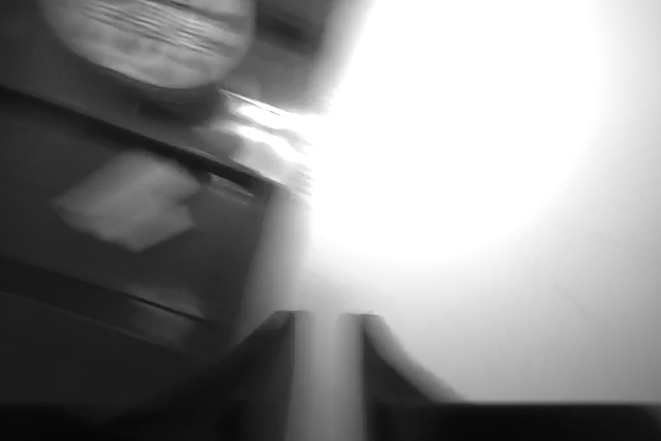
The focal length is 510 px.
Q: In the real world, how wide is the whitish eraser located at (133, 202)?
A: The whitish eraser located at (133, 202): about 4.5cm.
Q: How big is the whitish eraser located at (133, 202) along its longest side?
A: That's around 6.5cm.
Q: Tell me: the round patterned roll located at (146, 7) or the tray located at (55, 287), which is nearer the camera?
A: It's the round patterned roll.
